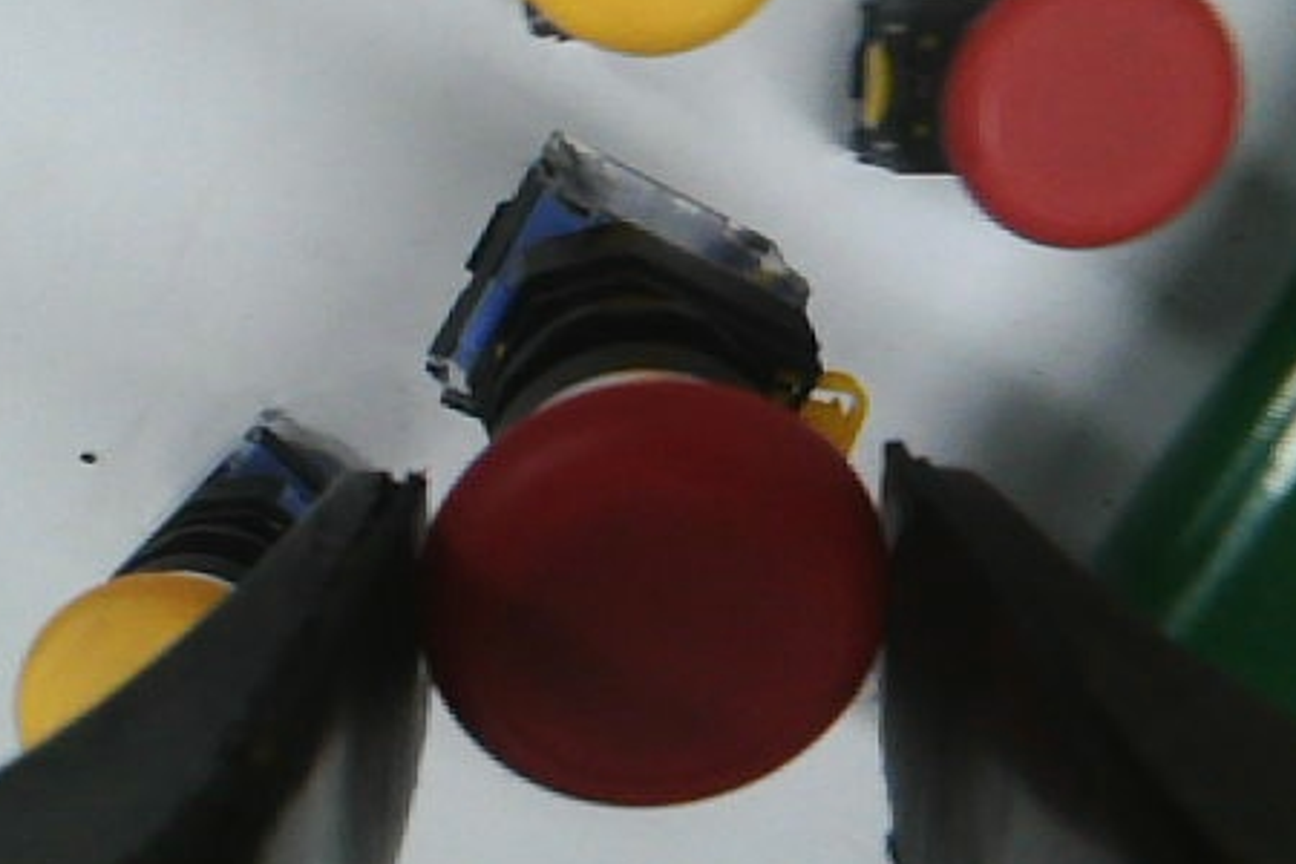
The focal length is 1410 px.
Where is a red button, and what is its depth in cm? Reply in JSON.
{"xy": [655, 571], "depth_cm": 11.3}
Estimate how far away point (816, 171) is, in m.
0.258
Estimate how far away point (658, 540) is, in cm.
11.3
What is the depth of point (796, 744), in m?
0.118
